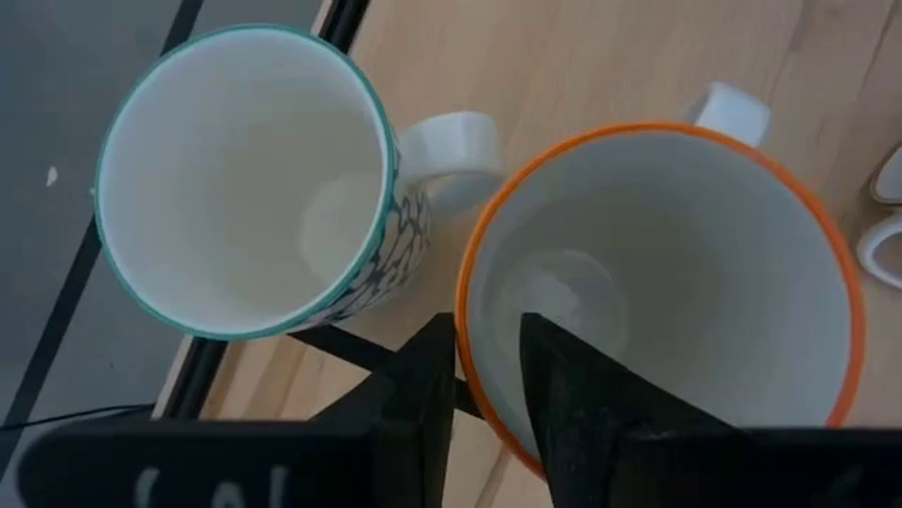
Between the blue-patterned mug near [261, 113] and the handle near [448, 147], which object is the closer one to the gripper's fingertips? Answer: The handle.
Please say whether the handle near [448, 147] appears left or right of the orange-yellow mug near [671, 185] in the photo. Answer: Left.
up or down in the image to move the gripper away from the orange-yellow mug near [671, 185]? Answer: Down.
Does a forward move of 0.87cm leave the gripper's fingertips short of the orange-yellow mug near [671, 185]? Answer: Yes.
